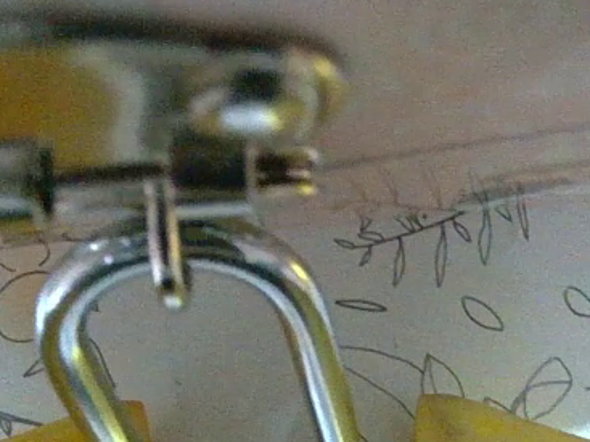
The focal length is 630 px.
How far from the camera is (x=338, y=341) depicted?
99mm

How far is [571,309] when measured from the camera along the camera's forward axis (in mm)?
100

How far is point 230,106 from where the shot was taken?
4.6cm

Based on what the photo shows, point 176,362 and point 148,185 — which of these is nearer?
point 148,185

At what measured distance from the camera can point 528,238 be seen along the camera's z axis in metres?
0.102

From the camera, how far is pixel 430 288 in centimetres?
10.0

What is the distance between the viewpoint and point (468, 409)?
0.087 metres

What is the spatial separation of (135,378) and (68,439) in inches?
0.77

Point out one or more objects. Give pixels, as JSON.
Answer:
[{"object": "metal hasp", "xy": [73, 113]}]

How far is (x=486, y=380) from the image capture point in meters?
0.098

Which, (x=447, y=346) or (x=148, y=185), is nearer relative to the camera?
(x=148, y=185)

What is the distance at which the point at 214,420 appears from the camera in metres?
0.097

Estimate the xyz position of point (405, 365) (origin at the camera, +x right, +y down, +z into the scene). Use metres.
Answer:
(0.017, 0.022, 0.099)

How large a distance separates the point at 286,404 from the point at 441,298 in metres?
0.029

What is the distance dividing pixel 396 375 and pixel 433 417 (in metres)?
0.013

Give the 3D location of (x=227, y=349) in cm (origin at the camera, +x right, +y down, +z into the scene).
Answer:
(-1.1, 2.0, 9.9)

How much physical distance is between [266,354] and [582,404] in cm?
4.9
